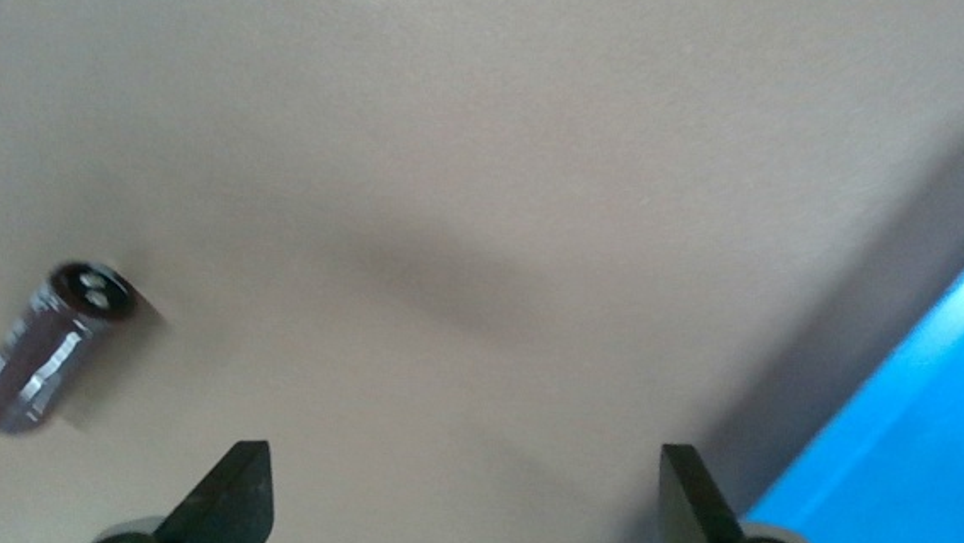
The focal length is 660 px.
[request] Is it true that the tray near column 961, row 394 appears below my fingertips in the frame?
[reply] no
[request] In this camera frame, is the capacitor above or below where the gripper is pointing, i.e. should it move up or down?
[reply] up
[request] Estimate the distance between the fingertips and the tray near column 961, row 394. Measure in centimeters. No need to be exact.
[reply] 18 cm
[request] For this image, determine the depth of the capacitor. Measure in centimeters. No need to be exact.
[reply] 23 cm
